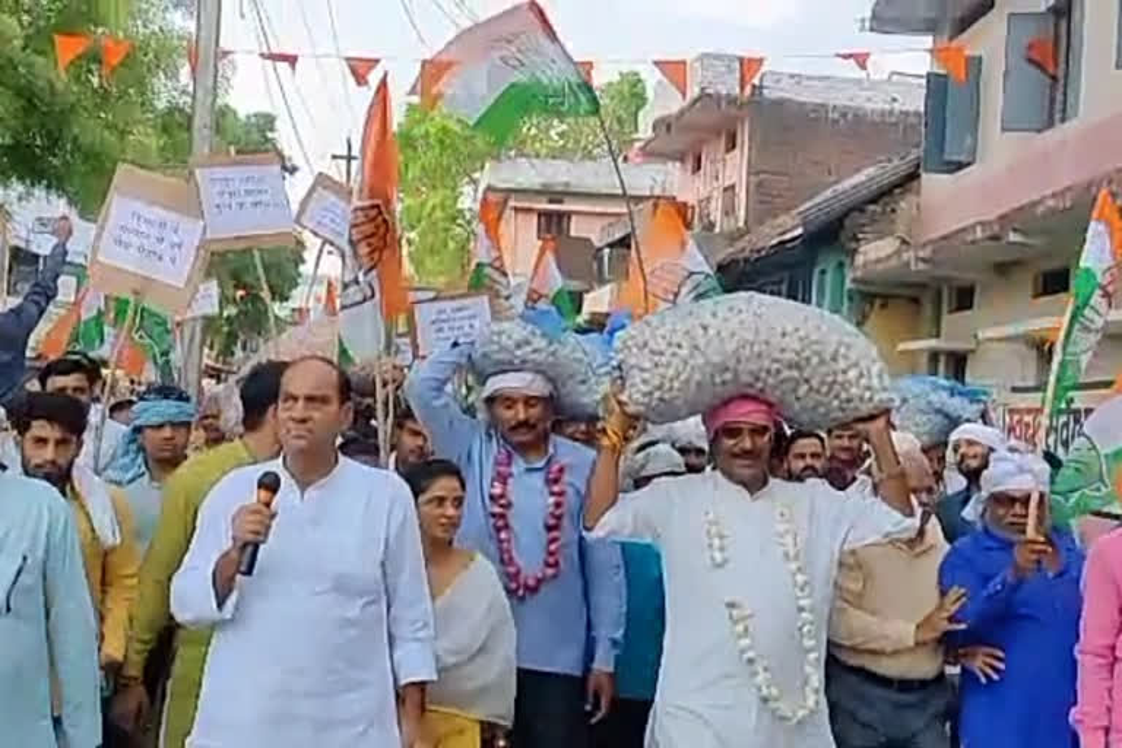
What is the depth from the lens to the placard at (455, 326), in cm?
869.5
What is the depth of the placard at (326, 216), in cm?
928.9
